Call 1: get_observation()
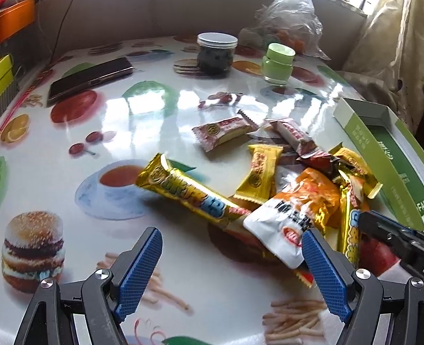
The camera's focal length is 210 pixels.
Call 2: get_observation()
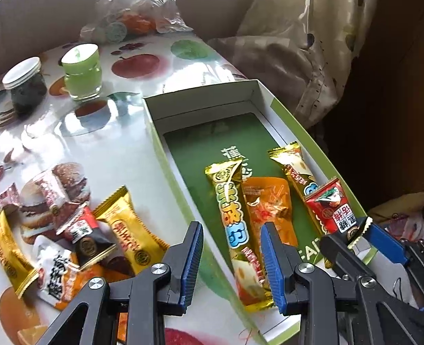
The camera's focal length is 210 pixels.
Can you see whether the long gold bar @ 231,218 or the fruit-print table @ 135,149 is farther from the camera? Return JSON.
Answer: {"value": "fruit-print table"}
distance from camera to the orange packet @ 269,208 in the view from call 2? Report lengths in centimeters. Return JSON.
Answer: {"value_cm": 18.5}
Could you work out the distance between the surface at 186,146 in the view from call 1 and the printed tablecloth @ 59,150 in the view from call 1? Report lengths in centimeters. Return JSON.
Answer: {"value_cm": 16.0}
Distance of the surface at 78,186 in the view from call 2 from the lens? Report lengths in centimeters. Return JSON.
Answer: {"value_cm": 17.8}
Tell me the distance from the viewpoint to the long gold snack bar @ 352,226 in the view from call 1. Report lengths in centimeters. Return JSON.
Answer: {"value_cm": 15.7}
